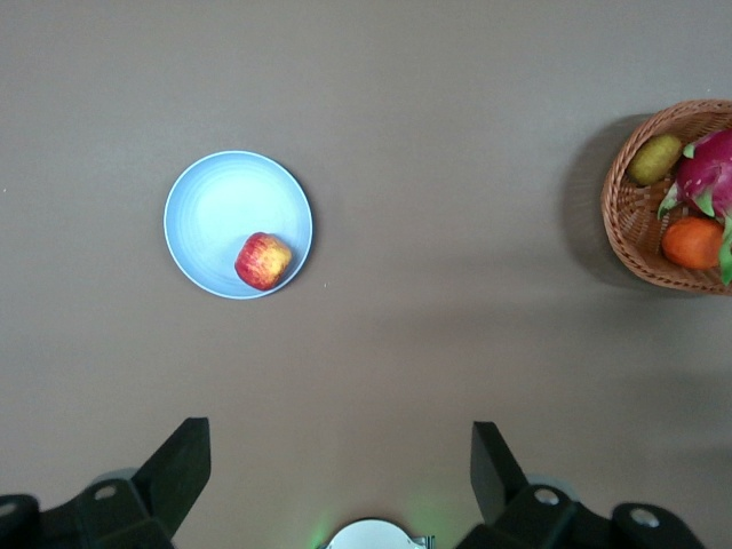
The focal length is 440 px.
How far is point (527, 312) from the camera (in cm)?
66.3
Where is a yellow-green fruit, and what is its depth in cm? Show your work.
Position in the image: (659, 153)
Edges: (641, 146), (668, 170)
Size in pixels = √((668 − 641)² + (170 − 146)²) = 36 px
True size ≈ 4.7 cm
Distance = focal length × true size / size in pixels = 440 × 4.7 / 36 = 57.4 cm
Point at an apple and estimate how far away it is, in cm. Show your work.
Position in the image: (263, 260)
Edges: (249, 283), (276, 237)
Size in pixels = √((276 − 249)² + (283 − 237)²) = 53 px
True size ≈ 6.9 cm
Distance = focal length × true size / size in pixels = 440 × 6.9 / 53 = 57.3 cm
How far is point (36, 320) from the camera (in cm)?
63.1
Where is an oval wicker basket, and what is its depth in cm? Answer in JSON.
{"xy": [634, 229], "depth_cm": 62.8}
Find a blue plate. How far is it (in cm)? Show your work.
Position in the image: (235, 195)
Edges: (185, 171), (291, 278)
Size in pixels = √((291 − 185)² + (278 − 171)²) = 151 px
True size ≈ 19.9 cm
Distance = focal length × true size / size in pixels = 440 × 19.9 / 151 = 58.0 cm
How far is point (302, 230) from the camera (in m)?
0.607
